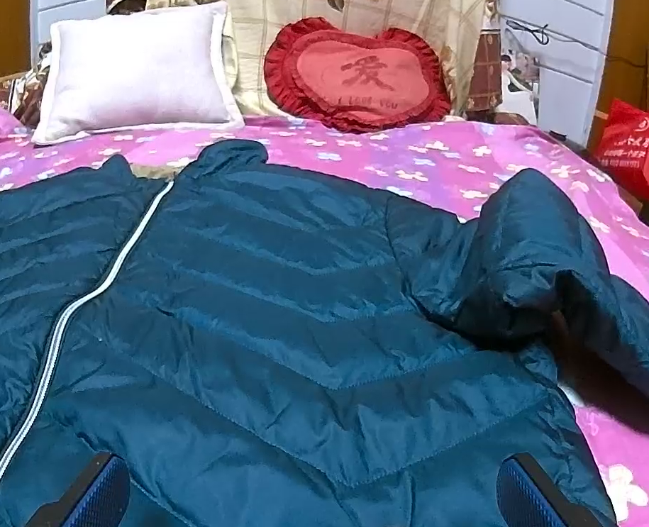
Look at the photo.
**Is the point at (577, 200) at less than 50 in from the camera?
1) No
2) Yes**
2) Yes

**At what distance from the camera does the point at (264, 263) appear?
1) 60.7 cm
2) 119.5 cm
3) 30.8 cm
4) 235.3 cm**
3) 30.8 cm

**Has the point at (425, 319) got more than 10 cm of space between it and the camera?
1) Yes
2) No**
1) Yes

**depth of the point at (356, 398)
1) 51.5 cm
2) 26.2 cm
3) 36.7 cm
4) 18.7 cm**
4) 18.7 cm

